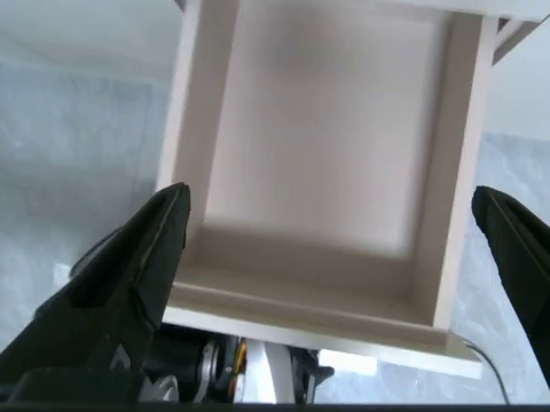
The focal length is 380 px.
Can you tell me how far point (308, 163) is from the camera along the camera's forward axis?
544 millimetres

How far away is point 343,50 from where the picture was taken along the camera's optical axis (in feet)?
1.694

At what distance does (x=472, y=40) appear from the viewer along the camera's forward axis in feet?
1.297

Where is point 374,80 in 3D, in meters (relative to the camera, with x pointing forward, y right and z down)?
(0.512, 0.138, -0.174)

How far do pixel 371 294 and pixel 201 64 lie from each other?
0.385 metres

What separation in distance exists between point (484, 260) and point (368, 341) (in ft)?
1.871

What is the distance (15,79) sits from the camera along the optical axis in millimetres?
1031

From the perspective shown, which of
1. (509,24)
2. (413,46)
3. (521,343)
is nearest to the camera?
(509,24)

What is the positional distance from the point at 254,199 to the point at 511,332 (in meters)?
0.684

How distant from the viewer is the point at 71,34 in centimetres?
61.6

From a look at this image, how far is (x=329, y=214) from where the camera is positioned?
54.4cm

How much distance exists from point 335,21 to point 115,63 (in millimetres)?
444

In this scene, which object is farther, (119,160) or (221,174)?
(119,160)

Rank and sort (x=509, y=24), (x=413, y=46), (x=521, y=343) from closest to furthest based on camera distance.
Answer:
(x=509, y=24)
(x=413, y=46)
(x=521, y=343)

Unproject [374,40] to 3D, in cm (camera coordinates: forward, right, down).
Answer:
(50.6, 13.7, -22.8)

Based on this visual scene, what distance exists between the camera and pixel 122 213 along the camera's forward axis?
99.3cm

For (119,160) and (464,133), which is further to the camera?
(119,160)

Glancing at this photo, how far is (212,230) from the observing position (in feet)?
1.912

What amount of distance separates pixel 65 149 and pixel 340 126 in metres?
0.798

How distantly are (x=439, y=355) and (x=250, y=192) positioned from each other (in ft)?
1.091

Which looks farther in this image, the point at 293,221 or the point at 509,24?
the point at 293,221

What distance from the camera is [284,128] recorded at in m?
0.546

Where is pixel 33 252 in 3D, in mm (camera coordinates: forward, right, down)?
(1044, -634, 123)
